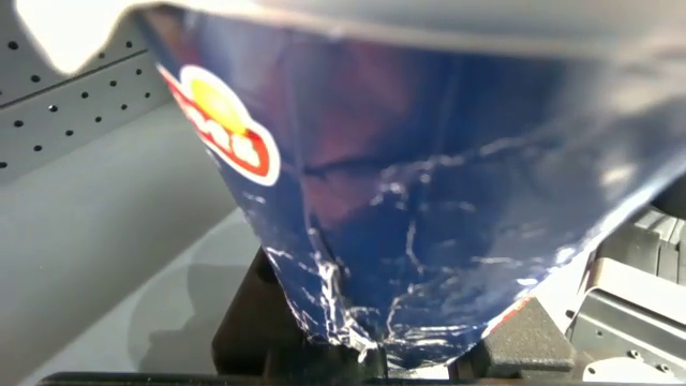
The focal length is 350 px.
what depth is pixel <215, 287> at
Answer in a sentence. Seen from the camera, pixel <215, 287> lies at a depth of 22.7 cm.
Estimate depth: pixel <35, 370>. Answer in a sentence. Measured from the camera, pixel <35, 370> is 18.4 cm away.
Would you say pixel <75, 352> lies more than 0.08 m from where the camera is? yes
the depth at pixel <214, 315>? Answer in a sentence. Pixel <214, 315> sits 21.5 cm from the camera.
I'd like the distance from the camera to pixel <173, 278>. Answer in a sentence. Pixel <173, 278> sits 22.7 cm from the camera.
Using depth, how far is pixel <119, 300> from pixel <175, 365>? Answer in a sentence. In the real scene, pixel <119, 300> and pixel <175, 365> are separated by 5.6 cm, point to point.
